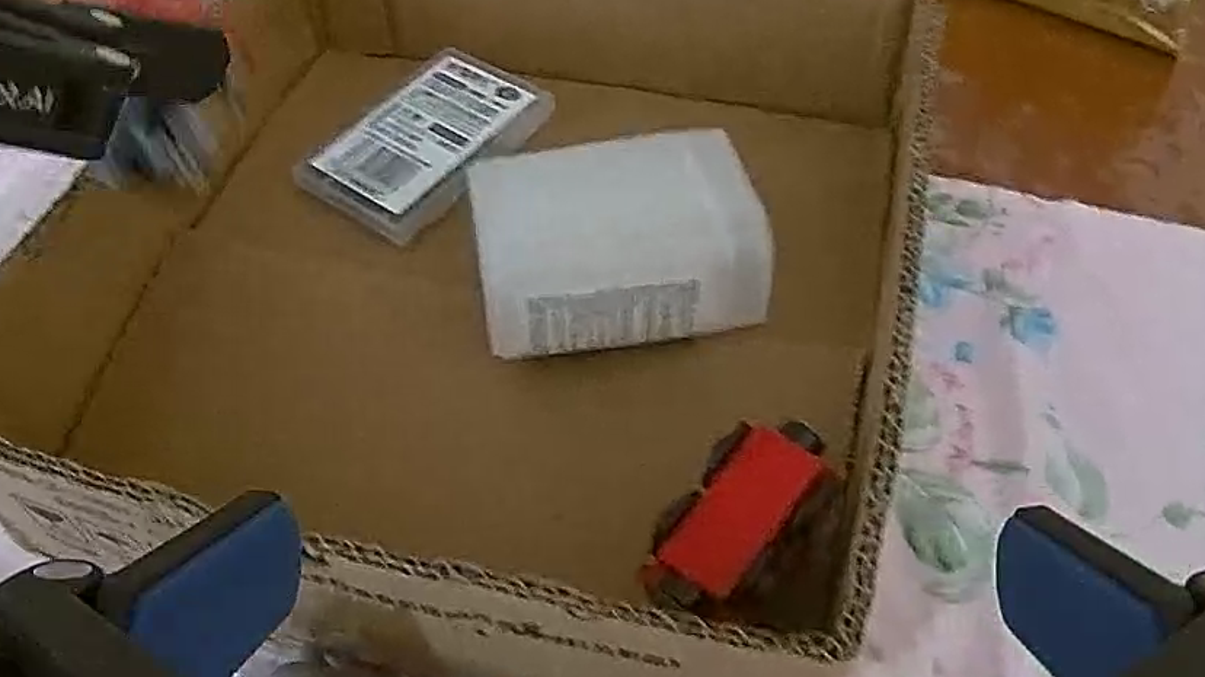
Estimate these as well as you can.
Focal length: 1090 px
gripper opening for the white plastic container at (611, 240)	8.3 cm
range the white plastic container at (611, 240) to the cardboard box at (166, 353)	15.5 cm
